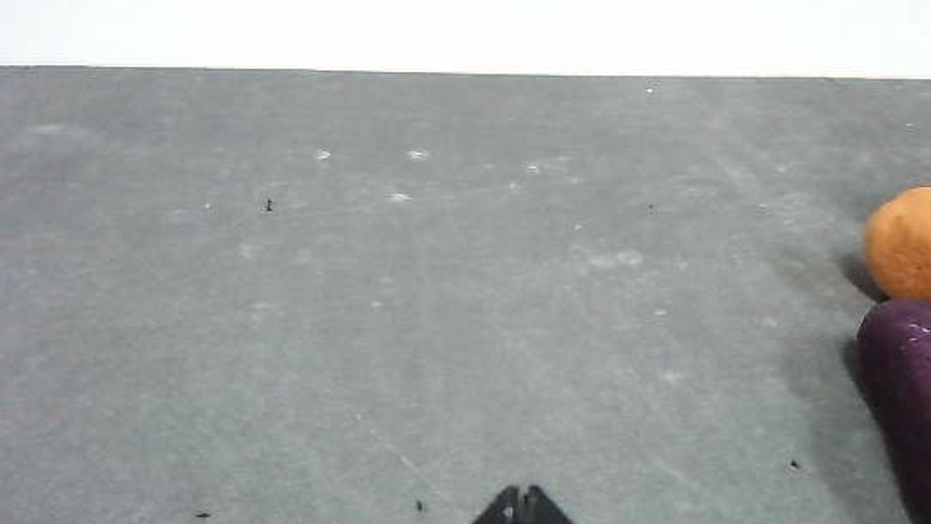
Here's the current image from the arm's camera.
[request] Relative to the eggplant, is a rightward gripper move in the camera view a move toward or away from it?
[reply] toward
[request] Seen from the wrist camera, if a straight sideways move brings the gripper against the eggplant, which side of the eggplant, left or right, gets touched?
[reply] left
